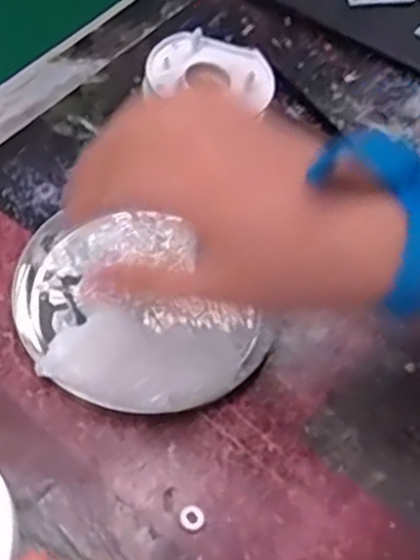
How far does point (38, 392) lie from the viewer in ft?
1.073

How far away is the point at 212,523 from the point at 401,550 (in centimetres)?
7.8

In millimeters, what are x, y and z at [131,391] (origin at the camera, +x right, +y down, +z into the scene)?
(-36, 50, 319)

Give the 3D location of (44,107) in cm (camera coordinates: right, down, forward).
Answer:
(-10.2, -10.6, 43.3)

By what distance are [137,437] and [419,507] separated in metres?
0.123

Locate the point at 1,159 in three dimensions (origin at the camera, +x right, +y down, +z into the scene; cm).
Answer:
(-12.1, -7.0, 40.6)

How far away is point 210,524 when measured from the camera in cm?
30.3

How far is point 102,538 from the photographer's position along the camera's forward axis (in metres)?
0.293

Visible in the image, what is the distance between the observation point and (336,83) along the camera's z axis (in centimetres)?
46.9

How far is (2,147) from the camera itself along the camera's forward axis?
41.0 centimetres

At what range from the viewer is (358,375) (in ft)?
1.155

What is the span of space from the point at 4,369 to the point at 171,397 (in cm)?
8.2

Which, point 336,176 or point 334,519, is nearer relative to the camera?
point 336,176

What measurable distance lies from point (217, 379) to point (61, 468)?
8.0 centimetres

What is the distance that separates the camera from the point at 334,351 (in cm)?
35.7

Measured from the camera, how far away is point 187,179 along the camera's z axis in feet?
0.873

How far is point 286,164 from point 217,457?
0.444ft

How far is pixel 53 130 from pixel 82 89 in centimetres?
4.1

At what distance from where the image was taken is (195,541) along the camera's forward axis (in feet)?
0.978
